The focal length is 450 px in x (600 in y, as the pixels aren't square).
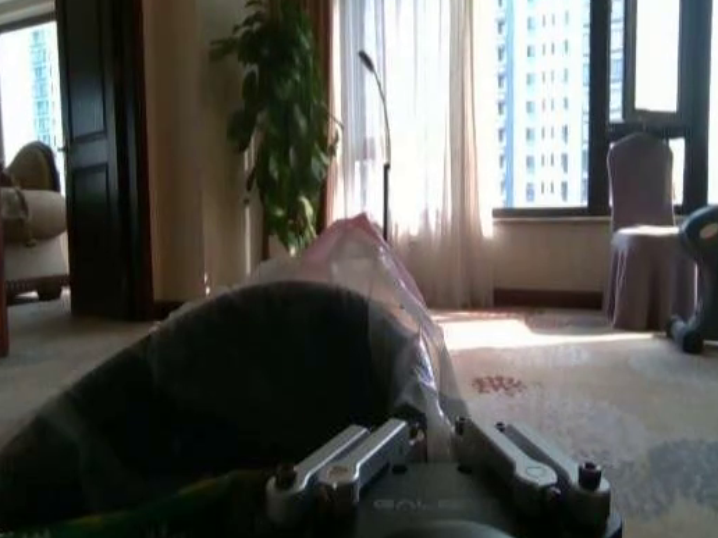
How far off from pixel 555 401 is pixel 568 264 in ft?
5.644

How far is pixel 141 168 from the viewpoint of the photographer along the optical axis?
3111mm

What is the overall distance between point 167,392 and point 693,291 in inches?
110.29

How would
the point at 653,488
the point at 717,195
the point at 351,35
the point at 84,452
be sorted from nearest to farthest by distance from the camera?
the point at 84,452 → the point at 653,488 → the point at 717,195 → the point at 351,35

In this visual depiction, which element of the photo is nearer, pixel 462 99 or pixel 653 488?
pixel 653 488

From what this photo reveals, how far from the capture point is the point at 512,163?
3.276 metres

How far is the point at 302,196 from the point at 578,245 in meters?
1.886

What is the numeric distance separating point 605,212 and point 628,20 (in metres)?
0.942

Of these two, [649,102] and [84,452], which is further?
[649,102]

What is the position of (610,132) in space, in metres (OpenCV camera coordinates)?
(1.746, -0.712, 3.001)

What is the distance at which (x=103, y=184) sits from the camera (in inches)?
126.35

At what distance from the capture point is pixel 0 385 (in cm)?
197.6

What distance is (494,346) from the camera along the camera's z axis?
2.197 m

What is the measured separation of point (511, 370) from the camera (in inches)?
72.74

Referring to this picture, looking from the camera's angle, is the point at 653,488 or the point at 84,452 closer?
the point at 84,452

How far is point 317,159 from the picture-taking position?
3054 millimetres

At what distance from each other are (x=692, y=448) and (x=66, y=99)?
4005mm

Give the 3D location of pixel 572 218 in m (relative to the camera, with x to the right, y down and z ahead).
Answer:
(1.467, -0.258, 2.996)

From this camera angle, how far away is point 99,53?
3.147 meters

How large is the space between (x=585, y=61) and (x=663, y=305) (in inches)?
56.50

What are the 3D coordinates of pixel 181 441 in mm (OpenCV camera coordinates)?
(-82, 60, 217)

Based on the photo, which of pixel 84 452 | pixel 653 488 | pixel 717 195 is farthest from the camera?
pixel 717 195

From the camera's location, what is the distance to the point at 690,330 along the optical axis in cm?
197.0
